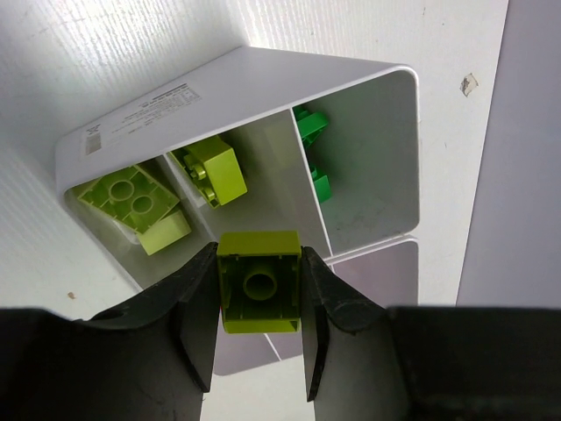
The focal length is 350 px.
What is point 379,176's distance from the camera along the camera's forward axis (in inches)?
7.70

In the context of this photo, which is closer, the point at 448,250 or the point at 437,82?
the point at 437,82

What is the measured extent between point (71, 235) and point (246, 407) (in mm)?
331

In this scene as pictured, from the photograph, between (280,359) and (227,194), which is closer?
(227,194)

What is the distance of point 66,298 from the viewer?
0.801 feet

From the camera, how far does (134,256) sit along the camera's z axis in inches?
8.03

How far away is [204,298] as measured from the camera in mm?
106

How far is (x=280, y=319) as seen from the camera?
136mm

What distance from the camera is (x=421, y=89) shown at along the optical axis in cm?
34.5

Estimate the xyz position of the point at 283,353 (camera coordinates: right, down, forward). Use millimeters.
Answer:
(7, 106, 261)

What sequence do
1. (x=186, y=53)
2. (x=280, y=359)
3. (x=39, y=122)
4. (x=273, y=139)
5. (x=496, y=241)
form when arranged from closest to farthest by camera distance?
(x=273, y=139) → (x=39, y=122) → (x=186, y=53) → (x=280, y=359) → (x=496, y=241)

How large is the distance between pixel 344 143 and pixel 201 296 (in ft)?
0.453

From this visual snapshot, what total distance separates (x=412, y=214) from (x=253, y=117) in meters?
0.106

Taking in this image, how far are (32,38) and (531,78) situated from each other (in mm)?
458

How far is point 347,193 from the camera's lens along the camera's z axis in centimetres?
22.4

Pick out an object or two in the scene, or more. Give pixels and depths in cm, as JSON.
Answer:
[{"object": "tray", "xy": [351, 74], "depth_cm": 13.9}, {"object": "lime brick", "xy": [260, 276], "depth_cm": 13.8}]

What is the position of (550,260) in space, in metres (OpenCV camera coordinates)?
(0.379, 0.064, 0.465)

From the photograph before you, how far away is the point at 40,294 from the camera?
233mm
